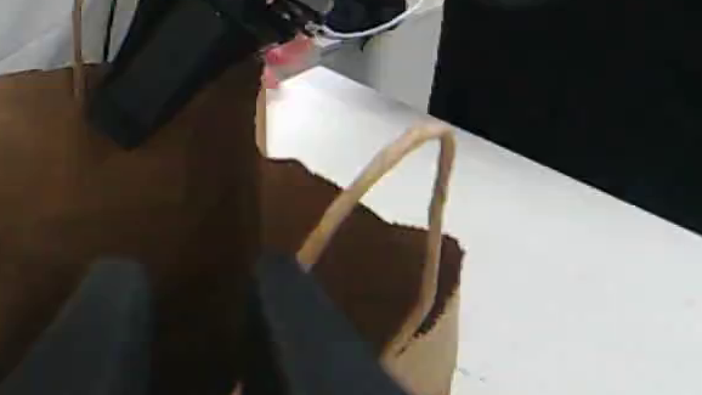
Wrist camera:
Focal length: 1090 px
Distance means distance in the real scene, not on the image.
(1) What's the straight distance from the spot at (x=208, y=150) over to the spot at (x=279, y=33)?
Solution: roughly 5 centimetres
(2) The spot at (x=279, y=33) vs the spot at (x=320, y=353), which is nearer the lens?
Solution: The spot at (x=320, y=353) is closer.
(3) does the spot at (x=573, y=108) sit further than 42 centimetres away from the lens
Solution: yes
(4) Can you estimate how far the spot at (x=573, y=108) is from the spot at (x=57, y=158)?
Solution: That's roughly 62 centimetres.
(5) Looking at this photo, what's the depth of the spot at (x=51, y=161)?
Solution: Roughly 40 centimetres from the viewpoint.
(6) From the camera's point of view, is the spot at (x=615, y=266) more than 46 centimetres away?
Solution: yes
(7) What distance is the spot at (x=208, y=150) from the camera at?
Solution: It's roughly 42 centimetres from the lens.
